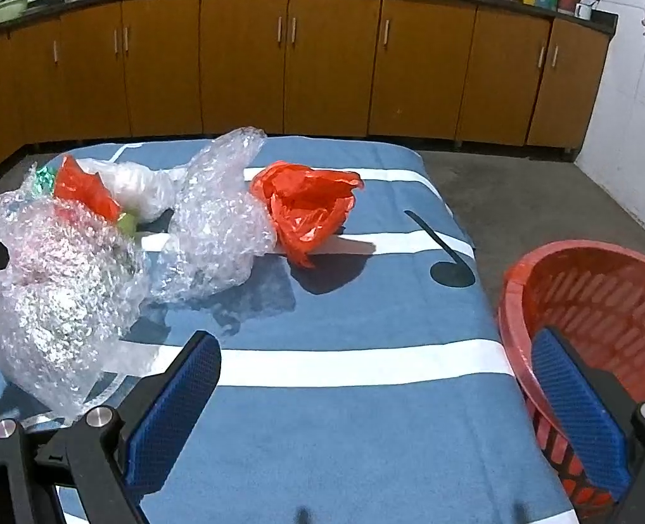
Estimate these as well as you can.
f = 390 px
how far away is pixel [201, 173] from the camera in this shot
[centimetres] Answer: 28.6
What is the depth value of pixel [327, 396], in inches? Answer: 8.6
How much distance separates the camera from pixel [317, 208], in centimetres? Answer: 28.2
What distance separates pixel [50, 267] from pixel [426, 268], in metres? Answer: 0.278
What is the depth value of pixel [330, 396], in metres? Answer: 0.220
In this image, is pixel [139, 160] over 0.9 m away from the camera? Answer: Nope.
